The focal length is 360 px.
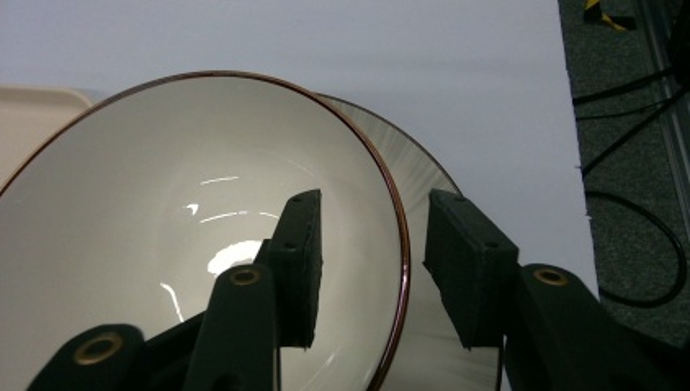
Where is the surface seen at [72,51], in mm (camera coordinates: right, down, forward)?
(-166, -88, 214)

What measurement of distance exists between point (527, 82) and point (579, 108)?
3.309 ft

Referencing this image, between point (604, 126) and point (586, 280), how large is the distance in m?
1.050

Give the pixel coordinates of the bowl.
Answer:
(164, 203)

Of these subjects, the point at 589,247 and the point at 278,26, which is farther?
the point at 278,26

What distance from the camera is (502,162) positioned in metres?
0.166

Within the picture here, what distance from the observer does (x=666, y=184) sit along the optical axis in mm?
895

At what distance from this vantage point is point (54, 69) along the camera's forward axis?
0.209m

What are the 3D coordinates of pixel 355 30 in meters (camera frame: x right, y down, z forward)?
(0.006, -0.094, 0.202)

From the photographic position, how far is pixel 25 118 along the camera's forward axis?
195mm

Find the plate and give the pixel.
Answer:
[424, 182]

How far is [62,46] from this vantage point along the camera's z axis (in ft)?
0.708

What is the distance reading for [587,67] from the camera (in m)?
1.038

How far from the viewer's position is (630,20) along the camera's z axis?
1089mm

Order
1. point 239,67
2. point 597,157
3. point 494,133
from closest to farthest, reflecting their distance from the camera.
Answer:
point 494,133, point 239,67, point 597,157

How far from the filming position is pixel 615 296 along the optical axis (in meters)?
0.813

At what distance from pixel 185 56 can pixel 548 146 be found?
0.201m

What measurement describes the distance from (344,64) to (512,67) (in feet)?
0.290

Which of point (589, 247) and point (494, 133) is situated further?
point (494, 133)
